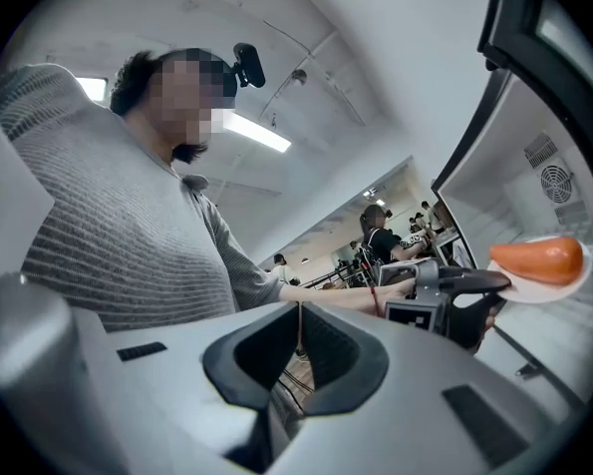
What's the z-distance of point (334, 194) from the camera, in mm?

2740 mm, roughly.

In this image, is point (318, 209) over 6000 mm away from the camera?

no

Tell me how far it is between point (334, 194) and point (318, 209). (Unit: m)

About 0.450 m apart.

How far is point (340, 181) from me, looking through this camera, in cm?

It's about 263.2 cm away.

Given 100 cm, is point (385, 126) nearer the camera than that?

no

